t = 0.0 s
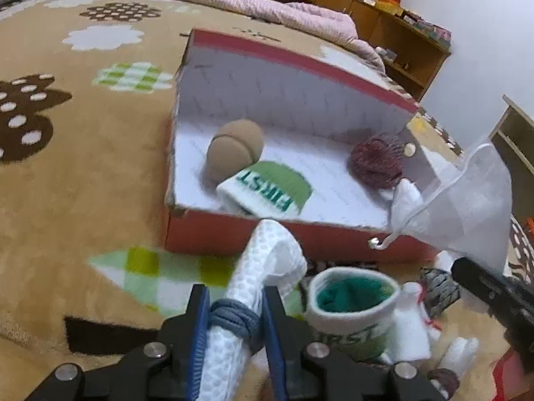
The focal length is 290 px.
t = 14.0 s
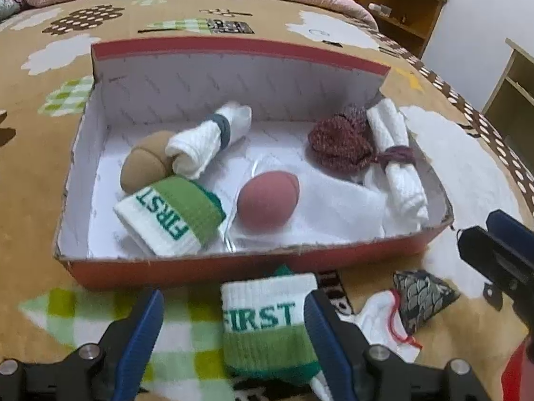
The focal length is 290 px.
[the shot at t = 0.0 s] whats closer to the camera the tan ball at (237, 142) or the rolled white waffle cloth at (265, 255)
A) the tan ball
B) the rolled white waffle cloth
B) the rolled white waffle cloth
